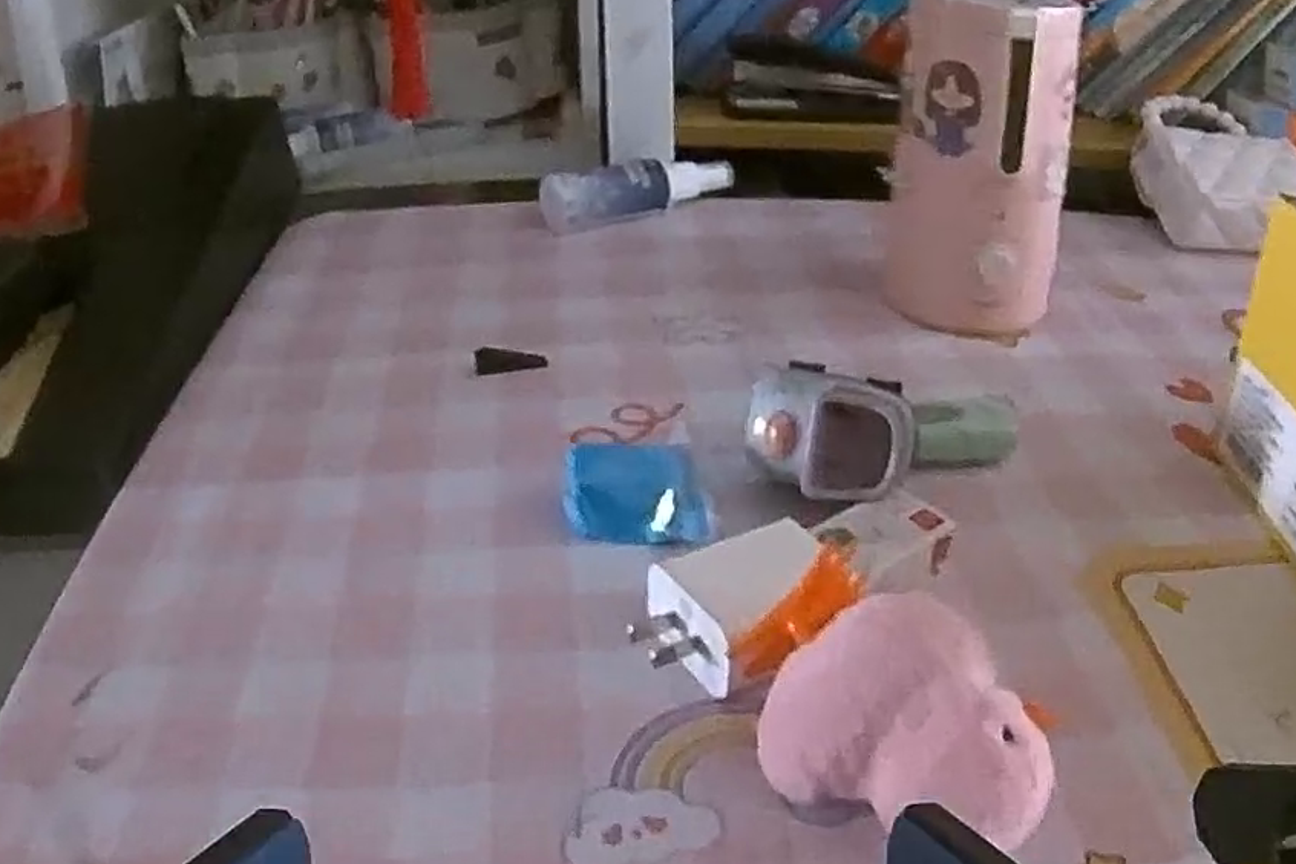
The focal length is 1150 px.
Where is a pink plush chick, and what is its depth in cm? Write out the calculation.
Location: (900, 720)
Edge pixels: (775, 679), (1048, 742)
Apparent size = sqrt((1048 - 775)^2 + (742 - 679)^2) = 280 px
Real size: about 7.1 cm
Distance = focal length * real size / apparent size = 1150 * 7.1 / 280 = 29.2 cm
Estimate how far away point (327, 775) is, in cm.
31.1
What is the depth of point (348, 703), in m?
0.333
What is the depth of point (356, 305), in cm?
56.0
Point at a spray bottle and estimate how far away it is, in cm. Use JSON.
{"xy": [631, 195], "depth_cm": 63.1}
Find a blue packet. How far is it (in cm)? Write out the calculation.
Location: (634, 494)
Edge pixels: (561, 489), (705, 492)
Apparent size = sqrt((705 - 561)^2 + (492 - 489)^2) = 144 px
Real size: about 4.9 cm
Distance = focal length * real size / apparent size = 1150 * 4.9 / 144 = 39.1 cm
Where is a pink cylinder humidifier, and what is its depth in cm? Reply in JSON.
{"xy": [976, 153], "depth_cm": 47.1}
